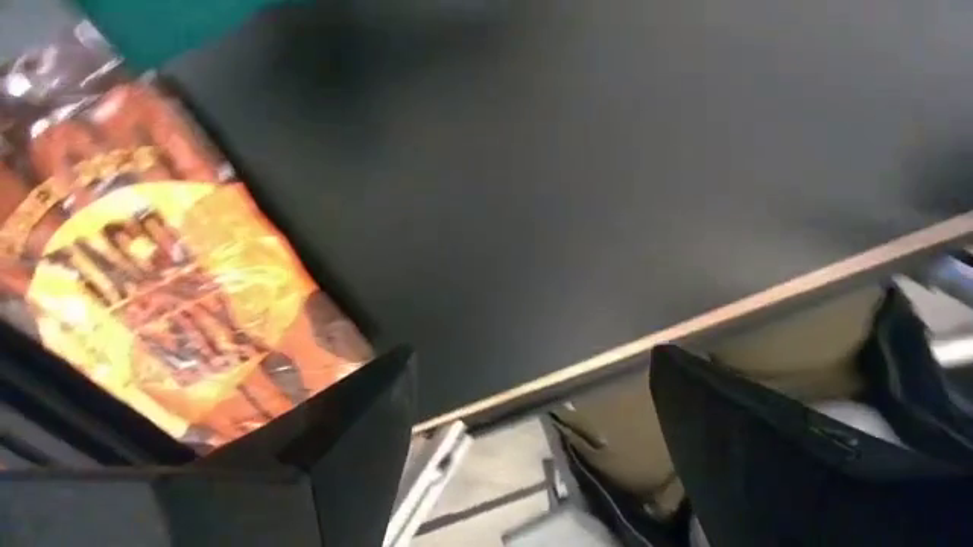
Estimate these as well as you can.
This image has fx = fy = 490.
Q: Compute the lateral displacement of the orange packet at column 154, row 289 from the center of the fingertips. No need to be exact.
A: 11 centimeters left.
